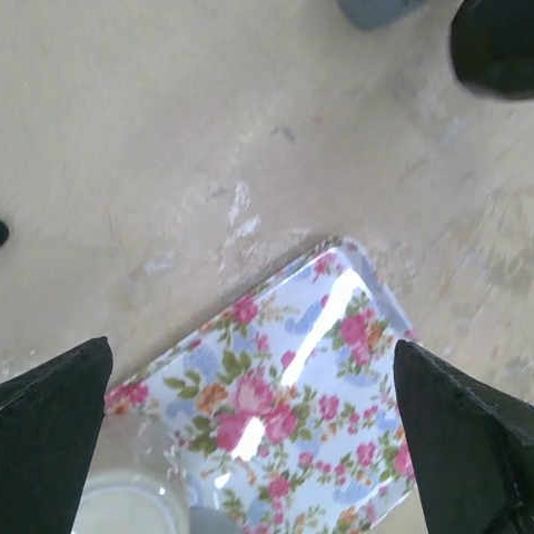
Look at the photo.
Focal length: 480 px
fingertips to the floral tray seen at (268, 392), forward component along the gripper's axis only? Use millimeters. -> 93 millimeters
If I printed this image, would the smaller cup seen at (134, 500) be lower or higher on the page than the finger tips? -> Lower
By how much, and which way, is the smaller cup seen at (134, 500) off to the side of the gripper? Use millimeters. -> Left 70 millimeters
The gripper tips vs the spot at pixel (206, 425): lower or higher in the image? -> Higher
